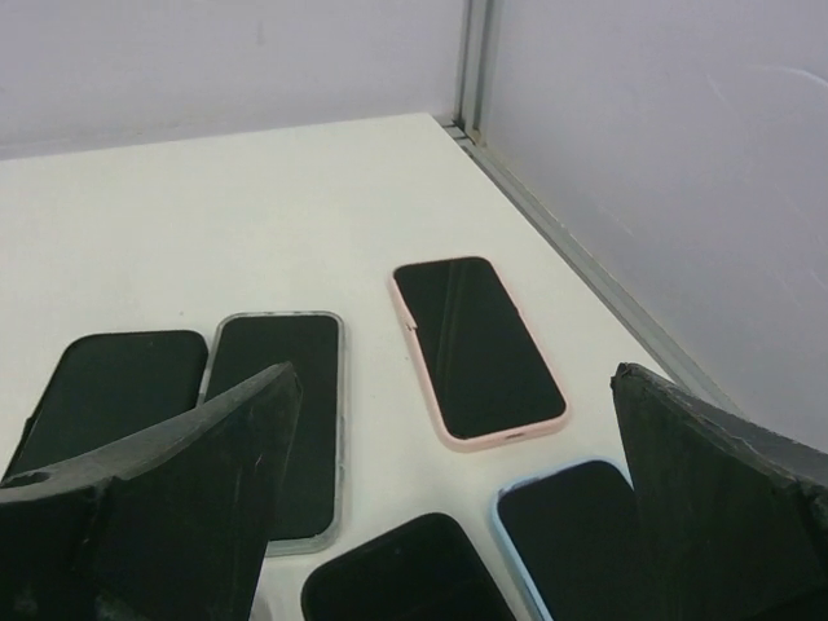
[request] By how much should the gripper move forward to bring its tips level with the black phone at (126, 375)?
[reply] Approximately 3.3 inches
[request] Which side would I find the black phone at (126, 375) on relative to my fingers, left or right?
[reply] Left
